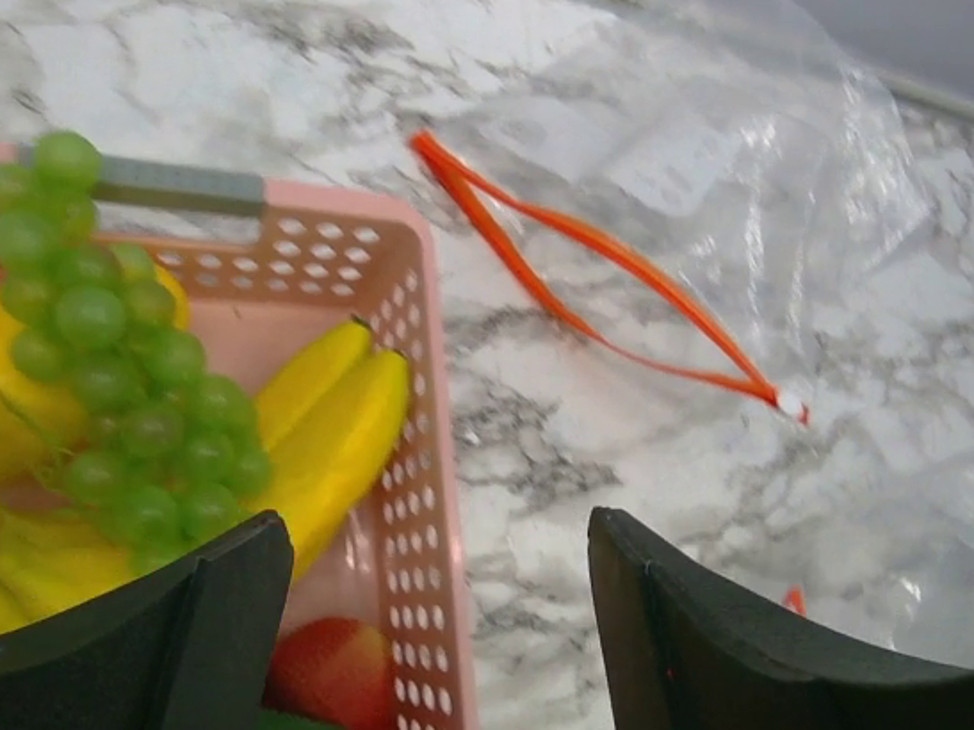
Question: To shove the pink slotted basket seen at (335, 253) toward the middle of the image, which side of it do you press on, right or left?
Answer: left

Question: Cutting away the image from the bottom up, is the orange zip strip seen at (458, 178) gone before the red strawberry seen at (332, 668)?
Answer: no

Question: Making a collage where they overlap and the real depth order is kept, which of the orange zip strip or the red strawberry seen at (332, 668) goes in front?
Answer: the red strawberry

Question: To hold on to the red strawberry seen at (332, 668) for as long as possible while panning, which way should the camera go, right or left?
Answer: left

